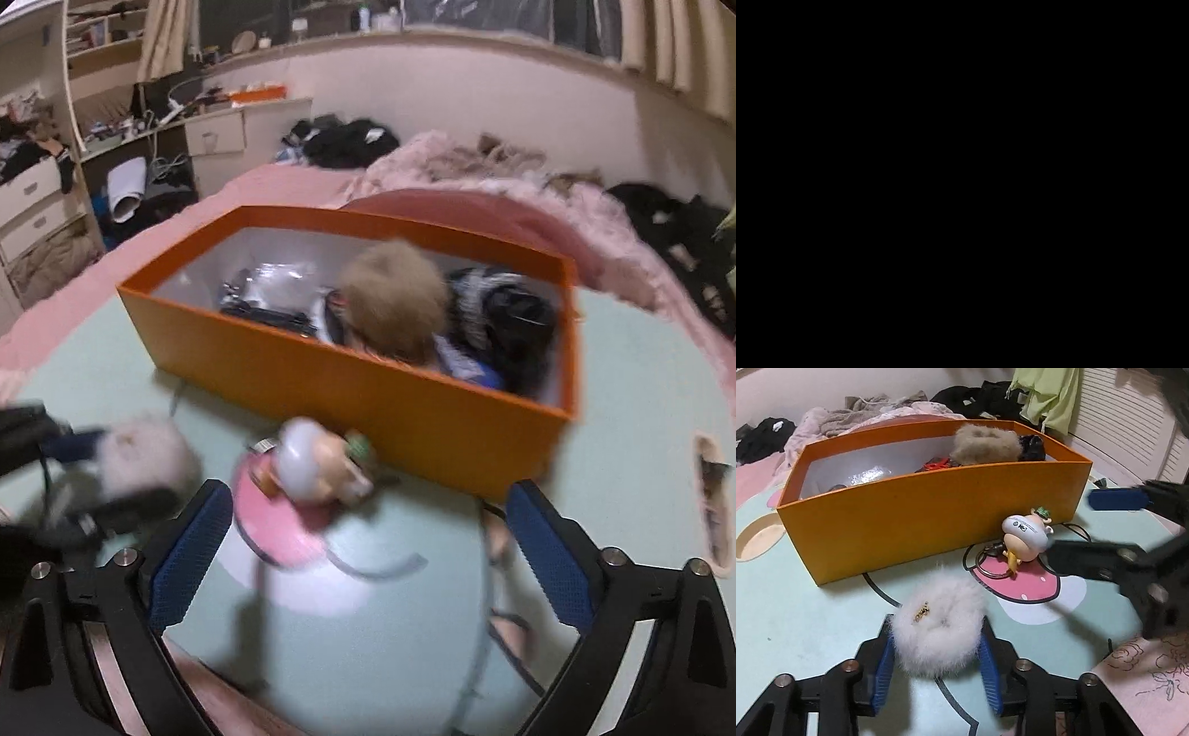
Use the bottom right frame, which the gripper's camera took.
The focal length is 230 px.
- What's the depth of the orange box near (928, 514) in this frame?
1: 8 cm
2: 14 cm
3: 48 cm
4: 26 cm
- 2: 14 cm
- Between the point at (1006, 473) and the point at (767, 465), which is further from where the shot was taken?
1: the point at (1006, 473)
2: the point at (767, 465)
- 2: the point at (767, 465)
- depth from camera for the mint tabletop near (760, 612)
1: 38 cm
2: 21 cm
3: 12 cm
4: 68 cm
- 3: 12 cm
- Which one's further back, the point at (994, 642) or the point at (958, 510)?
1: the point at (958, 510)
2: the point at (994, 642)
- 1: the point at (958, 510)
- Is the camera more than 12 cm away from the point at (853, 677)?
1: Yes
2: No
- 2: No
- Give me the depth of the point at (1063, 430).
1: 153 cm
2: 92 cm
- 2: 92 cm
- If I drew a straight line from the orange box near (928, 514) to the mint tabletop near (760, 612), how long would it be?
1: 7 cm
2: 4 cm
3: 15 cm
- 3: 15 cm
